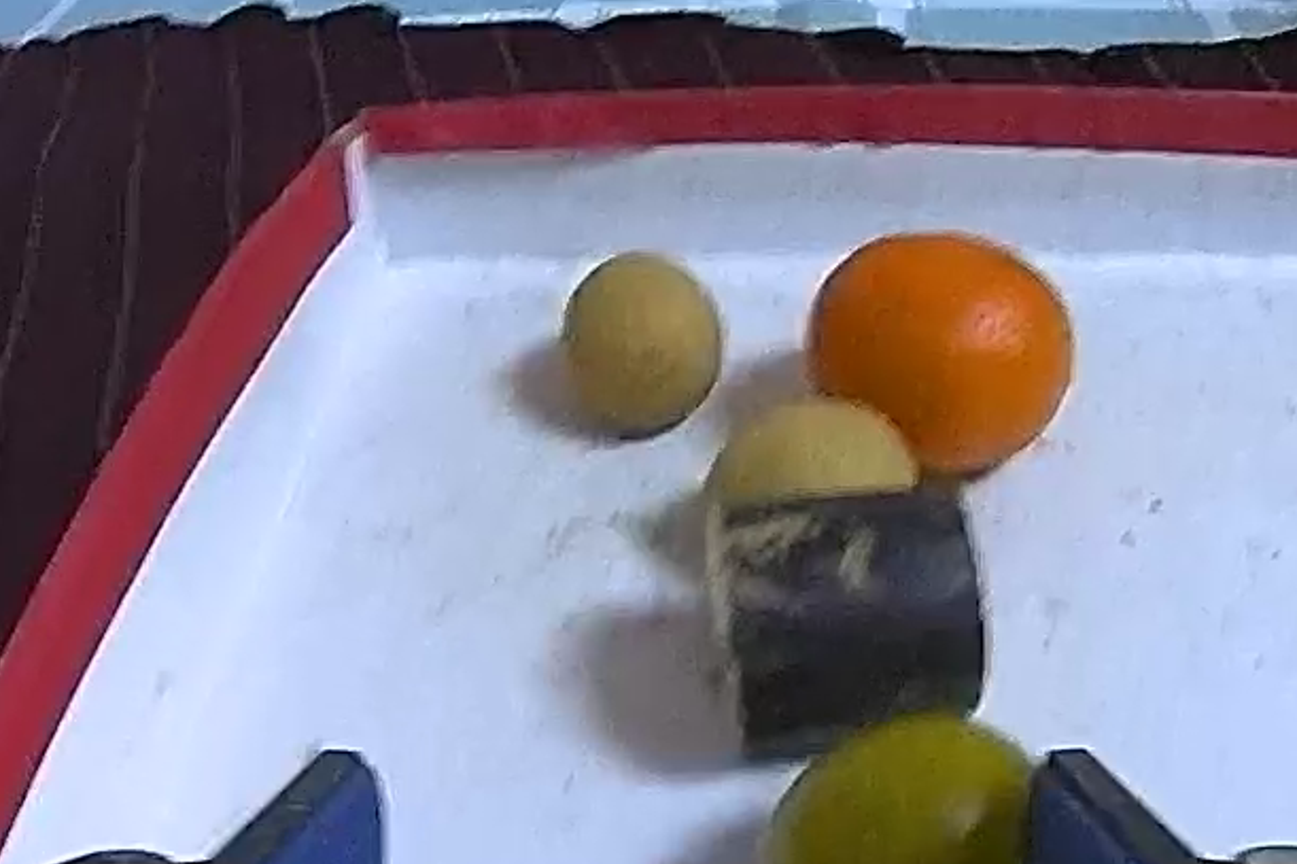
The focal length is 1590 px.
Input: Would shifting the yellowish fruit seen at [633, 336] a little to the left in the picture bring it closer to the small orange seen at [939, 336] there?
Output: No
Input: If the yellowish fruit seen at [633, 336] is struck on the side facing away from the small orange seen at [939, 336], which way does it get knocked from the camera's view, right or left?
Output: Right
